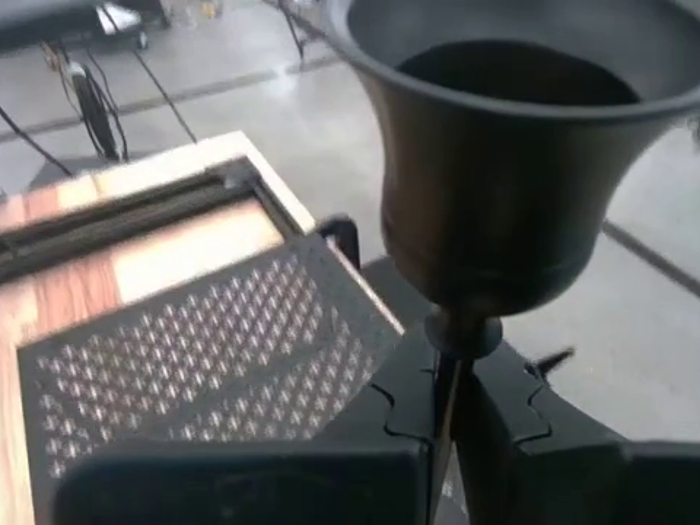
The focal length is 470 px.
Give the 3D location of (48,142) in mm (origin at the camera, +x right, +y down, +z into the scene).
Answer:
(-1485, -596, 2504)

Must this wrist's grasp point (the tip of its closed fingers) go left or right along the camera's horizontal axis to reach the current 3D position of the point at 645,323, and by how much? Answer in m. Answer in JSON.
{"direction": "right", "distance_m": 0.948}

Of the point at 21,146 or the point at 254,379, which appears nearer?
the point at 254,379

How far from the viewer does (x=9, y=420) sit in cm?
44.6

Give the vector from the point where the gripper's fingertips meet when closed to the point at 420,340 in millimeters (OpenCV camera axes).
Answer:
(-7, -4, -14)

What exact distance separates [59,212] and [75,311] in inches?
7.26

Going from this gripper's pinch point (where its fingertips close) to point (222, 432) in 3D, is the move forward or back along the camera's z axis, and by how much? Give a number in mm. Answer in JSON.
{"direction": "forward", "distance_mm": 167}

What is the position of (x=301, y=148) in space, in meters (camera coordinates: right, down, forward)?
(-0.231, -0.556, 2.351)

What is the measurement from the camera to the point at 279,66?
306.0 cm

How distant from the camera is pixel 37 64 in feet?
10.46

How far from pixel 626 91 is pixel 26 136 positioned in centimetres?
290.1

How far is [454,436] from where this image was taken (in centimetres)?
8.8

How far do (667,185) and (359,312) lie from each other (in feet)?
7.27

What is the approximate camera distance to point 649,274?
1620 mm

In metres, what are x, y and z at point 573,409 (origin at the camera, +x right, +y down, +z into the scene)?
(0.032, 0.021, 0.065)

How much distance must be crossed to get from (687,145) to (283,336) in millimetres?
2650

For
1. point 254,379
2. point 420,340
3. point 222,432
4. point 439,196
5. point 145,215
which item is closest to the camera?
point 439,196

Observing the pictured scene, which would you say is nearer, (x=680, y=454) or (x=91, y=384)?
(x=680, y=454)

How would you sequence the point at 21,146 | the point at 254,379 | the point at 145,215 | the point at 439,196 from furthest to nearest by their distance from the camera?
the point at 21,146
the point at 145,215
the point at 254,379
the point at 439,196

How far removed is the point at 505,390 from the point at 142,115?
2.94 meters

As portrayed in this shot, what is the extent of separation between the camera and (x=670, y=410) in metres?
1.25

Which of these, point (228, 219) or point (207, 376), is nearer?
point (207, 376)

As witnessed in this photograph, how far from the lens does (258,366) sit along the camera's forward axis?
1.003 feet

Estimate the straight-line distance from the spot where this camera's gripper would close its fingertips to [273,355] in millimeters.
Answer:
219

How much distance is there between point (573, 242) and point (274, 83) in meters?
3.04

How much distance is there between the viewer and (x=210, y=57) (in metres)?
3.19

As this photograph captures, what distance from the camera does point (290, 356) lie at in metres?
0.31
